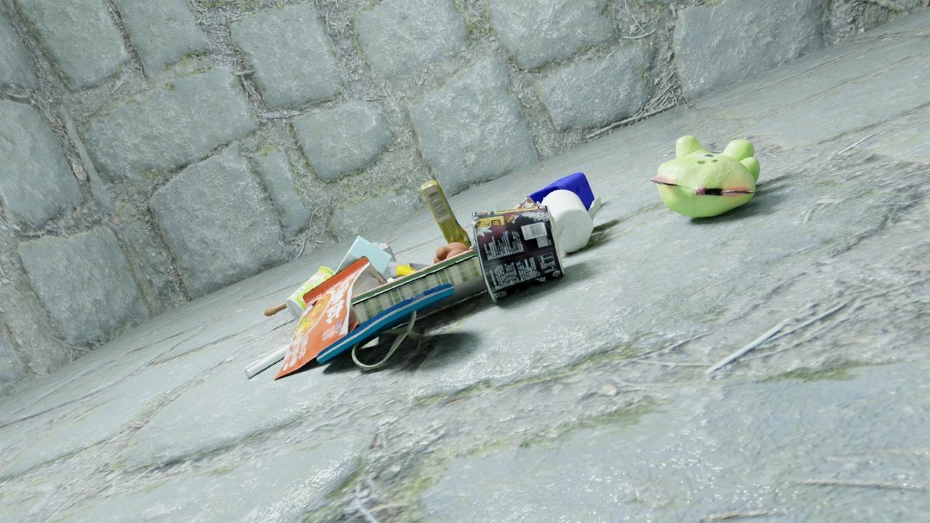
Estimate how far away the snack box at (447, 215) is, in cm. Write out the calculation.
Edge pixels: (427, 181), (466, 248)
Real size ≈ 16.6 cm
Apparent size = √((466 − 427)² + (248 − 181)²) = 78 px
Focal length ≈ 670 px
Distance from the camera = focal length × real size / apparent size = 670 × 16.6 / 78 = 142.6 cm
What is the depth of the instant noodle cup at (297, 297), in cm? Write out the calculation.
Edge pixels: (329, 267), (292, 315)
Real size ≈ 13.1 cm
Apparent size = √((329 − 292)² + (315 − 267)²) = 61 px
Distance from the camera = focal length × real size / apparent size = 670 × 13.1 / 61 = 143.9 cm
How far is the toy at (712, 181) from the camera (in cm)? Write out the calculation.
Edge pixels: (651, 178), (758, 177)
Real size ≈ 15.5 cm
Apparent size = √((758 − 651)² + (178 − 177)²) = 107 px
Distance from the camera = focal length × real size / apparent size = 670 × 15.5 / 107 = 97.1 cm
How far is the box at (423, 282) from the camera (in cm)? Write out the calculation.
Edge pixels: (354, 311), (478, 262)
Real size ≈ 20.4 cm
Apparent size = √((478 − 354)² + (311 − 262)²) = 133 px
Distance from the camera = focal length × real size / apparent size = 670 × 20.4 / 133 = 102.8 cm
